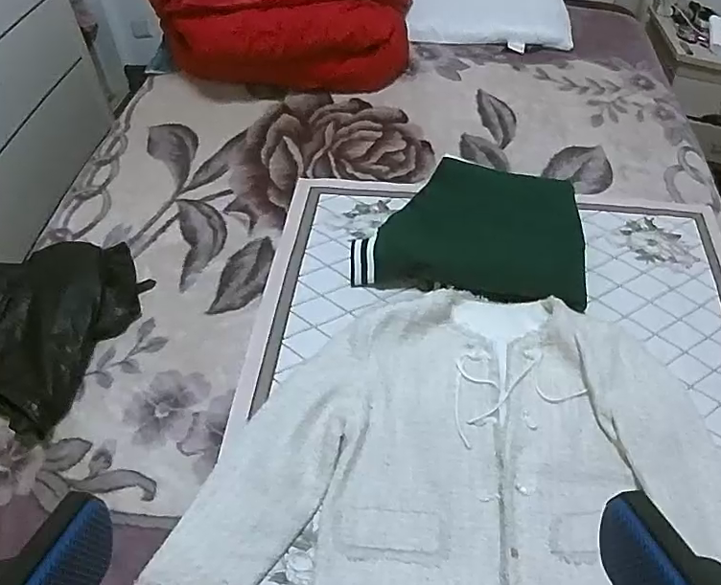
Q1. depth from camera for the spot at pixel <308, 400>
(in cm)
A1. 80.8 cm

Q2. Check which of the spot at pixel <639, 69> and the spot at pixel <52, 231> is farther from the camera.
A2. The spot at pixel <639, 69>

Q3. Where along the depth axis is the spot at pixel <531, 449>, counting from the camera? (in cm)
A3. 74.1 cm

